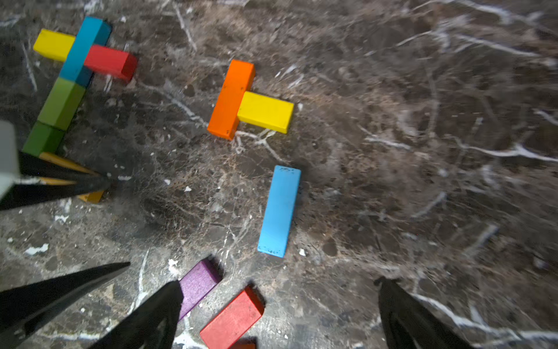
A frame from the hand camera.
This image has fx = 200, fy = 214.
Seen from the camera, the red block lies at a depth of 7.7 in.
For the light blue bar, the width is 1.1 in.
